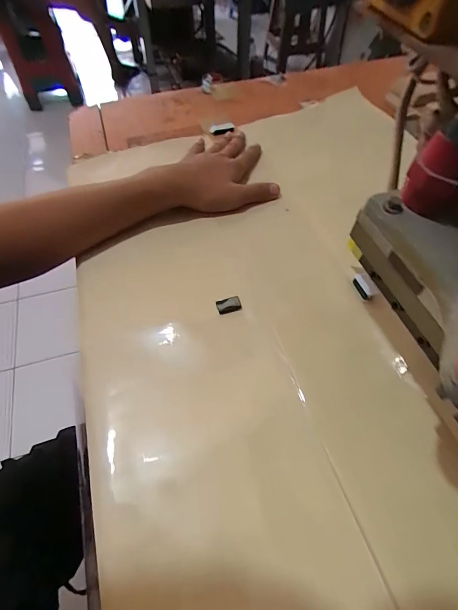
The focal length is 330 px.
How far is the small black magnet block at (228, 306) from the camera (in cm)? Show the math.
Edges: (216, 308), (240, 302)
Actual span ~ 2.3 cm
Apparent span = sqrt((240 - 216)**2 + (308 - 302)**2) = 25 px
Depth = focal length * actual span / apparent span = 330 * 2.3 / 25 = 30.4 cm
